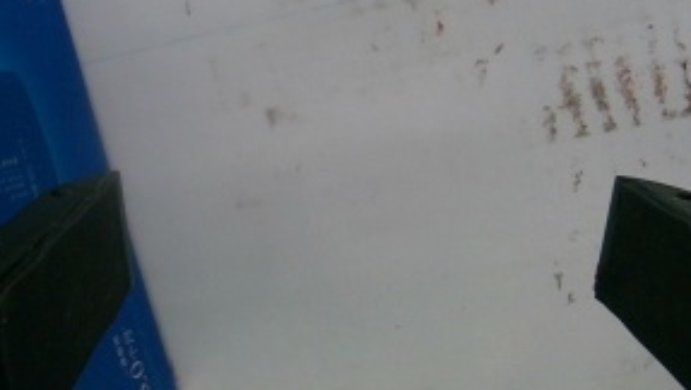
<question>Looking at this photo, what's the depth of the surface at (196,191)? Answer in a sentence.</question>
<answer>From the lens, the surface at (196,191) is about 0.233 meters away.</answer>
<question>Looking at this photo, what's the depth of the surface at (297,367)? Answer in a sentence.</question>
<answer>From the lens, the surface at (297,367) is about 0.250 meters away.</answer>
<question>Looking at this photo, what's the depth of the surface at (333,253)? Answer in a sentence.</question>
<answer>From the lens, the surface at (333,253) is about 0.238 meters away.</answer>
<question>Looking at this photo, what's the depth of the surface at (381,155)? Answer in a sentence.</question>
<answer>From the lens, the surface at (381,155) is about 0.228 meters away.</answer>
